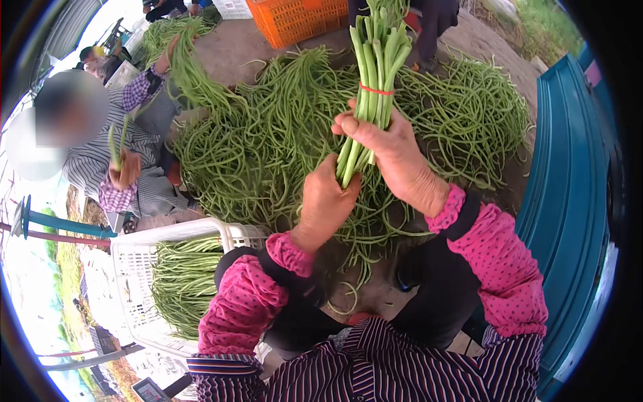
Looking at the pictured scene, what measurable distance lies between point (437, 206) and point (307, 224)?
157 millimetres

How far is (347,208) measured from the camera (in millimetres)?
263

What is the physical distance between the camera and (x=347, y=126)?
186 millimetres

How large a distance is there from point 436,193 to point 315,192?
145 mm

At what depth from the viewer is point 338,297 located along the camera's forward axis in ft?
2.108

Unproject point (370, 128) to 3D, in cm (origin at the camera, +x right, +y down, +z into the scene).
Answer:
(5.7, -6.4, 18.1)

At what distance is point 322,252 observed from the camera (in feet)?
2.208

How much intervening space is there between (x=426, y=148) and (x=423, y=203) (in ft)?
2.009

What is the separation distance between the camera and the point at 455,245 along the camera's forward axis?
0.662 feet

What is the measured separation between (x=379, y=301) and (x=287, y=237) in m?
0.537

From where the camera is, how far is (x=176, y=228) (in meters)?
0.468

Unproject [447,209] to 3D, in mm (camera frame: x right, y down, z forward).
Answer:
(146, 14, 182)

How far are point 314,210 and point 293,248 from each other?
54 millimetres

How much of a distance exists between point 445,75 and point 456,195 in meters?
0.889

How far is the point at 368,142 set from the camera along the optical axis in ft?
0.607

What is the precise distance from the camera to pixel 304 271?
254 mm

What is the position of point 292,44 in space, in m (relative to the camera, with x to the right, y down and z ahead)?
(-0.089, -0.790, 0.856)

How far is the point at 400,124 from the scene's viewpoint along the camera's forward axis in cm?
20.2
